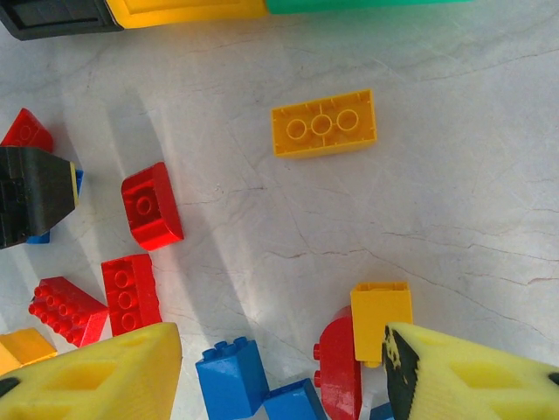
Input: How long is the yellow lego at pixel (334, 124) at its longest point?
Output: 63 millimetres
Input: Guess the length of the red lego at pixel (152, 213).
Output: 59 millimetres
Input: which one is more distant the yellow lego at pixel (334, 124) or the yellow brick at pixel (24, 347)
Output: the yellow brick
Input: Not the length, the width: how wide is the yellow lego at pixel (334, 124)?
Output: 34 millimetres
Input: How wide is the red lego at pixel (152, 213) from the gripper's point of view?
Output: 37 millimetres
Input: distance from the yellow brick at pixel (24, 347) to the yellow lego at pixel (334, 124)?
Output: 318 millimetres
